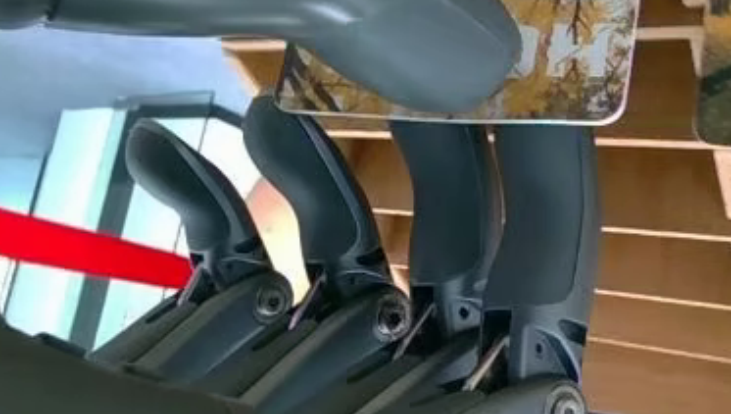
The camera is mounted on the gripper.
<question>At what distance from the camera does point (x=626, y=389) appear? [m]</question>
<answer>0.220m</answer>
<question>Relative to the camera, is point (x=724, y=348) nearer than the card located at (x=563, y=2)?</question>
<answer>no</answer>
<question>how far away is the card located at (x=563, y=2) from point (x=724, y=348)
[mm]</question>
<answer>107mm</answer>
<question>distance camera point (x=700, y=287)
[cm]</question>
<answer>16.9cm</answer>
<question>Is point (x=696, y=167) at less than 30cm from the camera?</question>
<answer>yes</answer>
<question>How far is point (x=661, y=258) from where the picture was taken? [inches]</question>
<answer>6.9in</answer>
